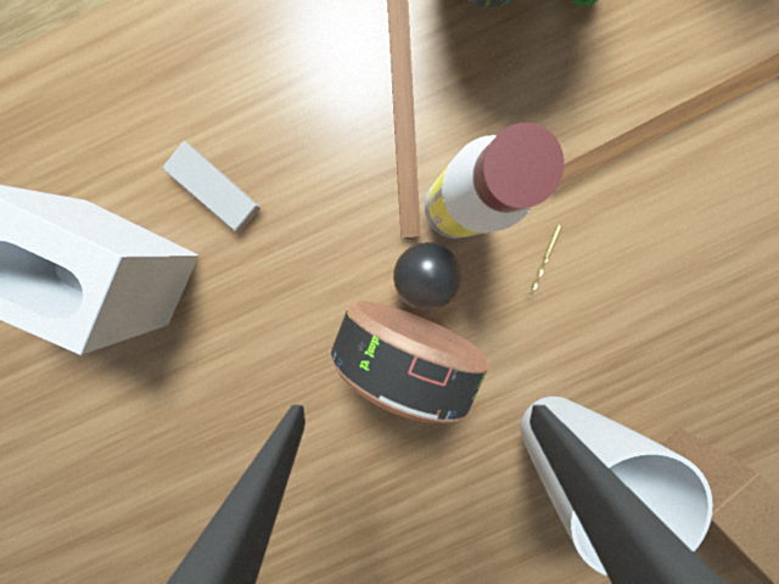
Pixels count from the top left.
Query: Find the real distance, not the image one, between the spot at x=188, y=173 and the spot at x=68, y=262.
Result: 81 mm.
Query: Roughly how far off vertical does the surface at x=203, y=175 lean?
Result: 90 deg.
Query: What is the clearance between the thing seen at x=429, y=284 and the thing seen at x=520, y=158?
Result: 9 mm.
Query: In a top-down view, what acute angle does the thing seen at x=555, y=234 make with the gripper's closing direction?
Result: 70 deg.
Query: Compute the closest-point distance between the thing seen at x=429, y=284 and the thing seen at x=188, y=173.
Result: 97 mm.
